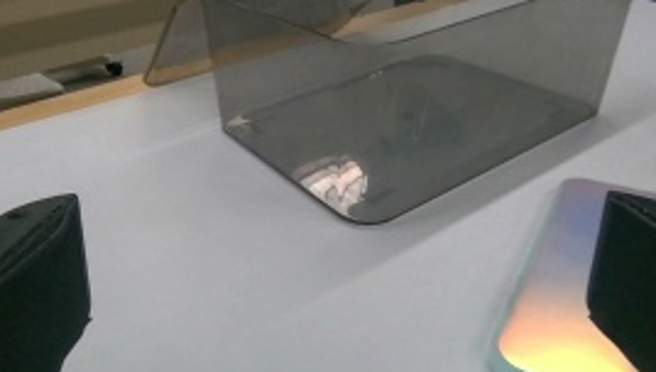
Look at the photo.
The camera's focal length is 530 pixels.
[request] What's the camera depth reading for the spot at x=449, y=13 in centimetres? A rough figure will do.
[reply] 46
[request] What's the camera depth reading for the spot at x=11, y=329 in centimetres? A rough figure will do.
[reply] 6
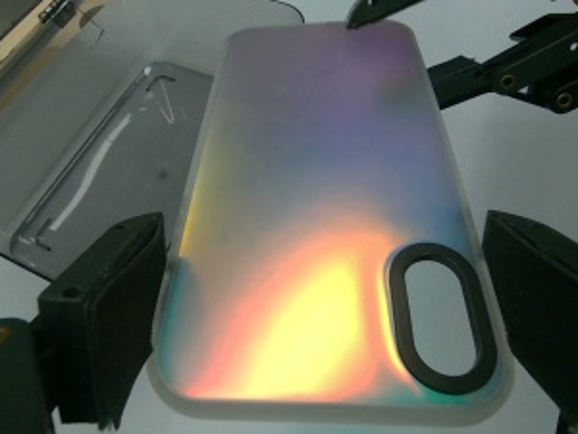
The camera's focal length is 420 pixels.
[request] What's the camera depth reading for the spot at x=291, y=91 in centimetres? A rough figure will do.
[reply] 12
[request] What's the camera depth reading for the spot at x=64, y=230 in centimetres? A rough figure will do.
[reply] 32
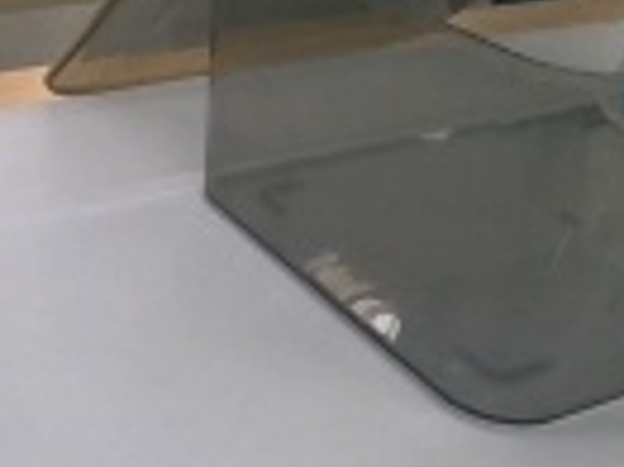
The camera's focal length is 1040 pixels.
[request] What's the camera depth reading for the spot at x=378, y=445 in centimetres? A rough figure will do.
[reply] 27
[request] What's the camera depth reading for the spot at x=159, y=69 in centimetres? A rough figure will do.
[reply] 47
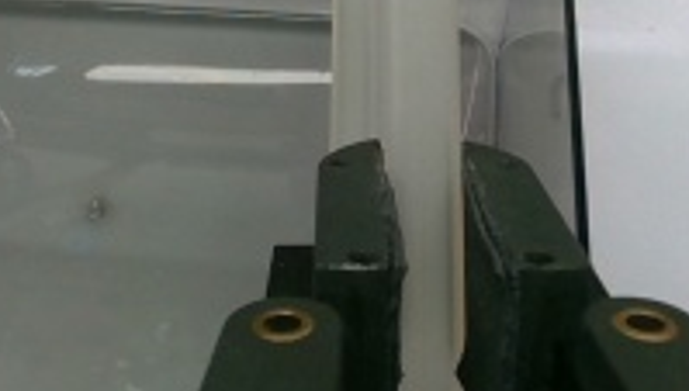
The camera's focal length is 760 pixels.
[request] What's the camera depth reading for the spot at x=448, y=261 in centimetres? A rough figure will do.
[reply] 9
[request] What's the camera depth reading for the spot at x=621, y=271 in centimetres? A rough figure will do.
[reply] 20
